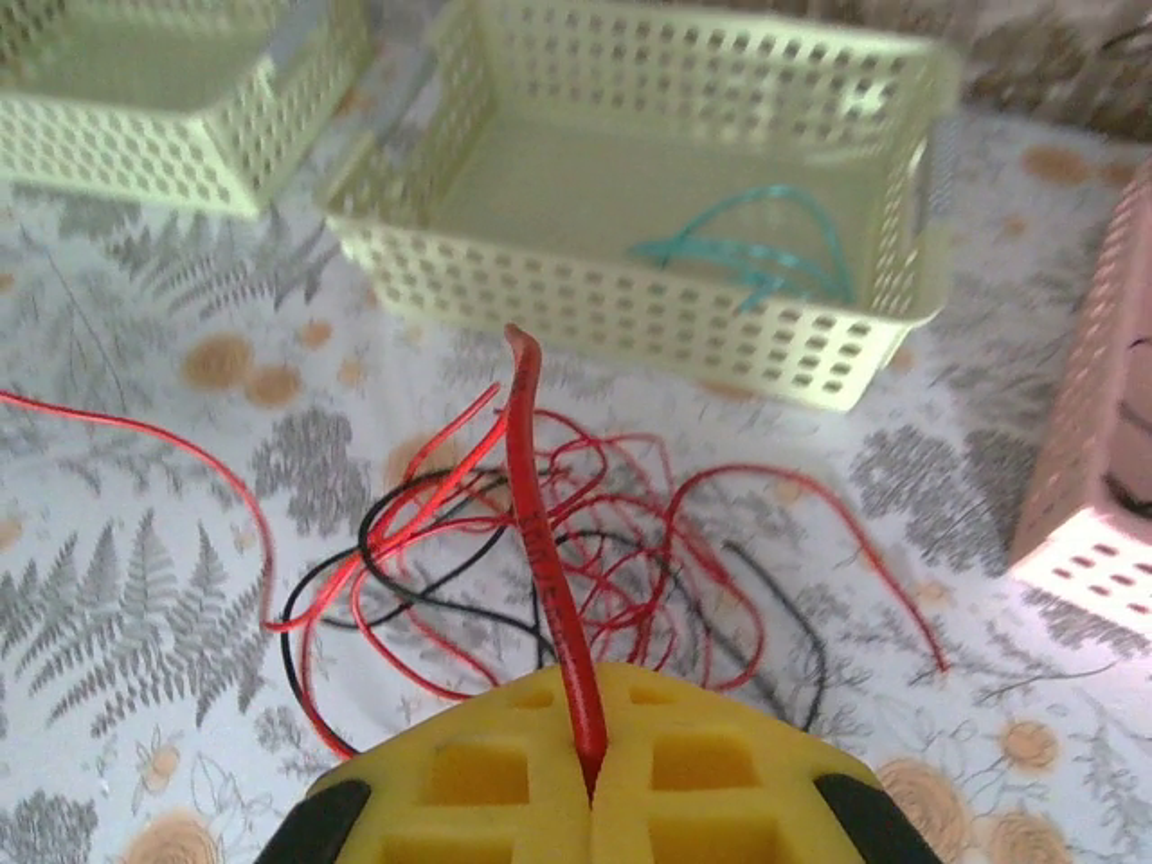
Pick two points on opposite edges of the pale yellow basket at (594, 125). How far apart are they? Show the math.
True size ~ 29.2 cm
Opposite edges: (354, 143), (948, 235)
Size in pixels = sqrt((948 - 354)**2 + (235 - 143)**2) = 601 px
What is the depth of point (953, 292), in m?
0.397
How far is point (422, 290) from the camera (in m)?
0.374
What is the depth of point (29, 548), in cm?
34.4
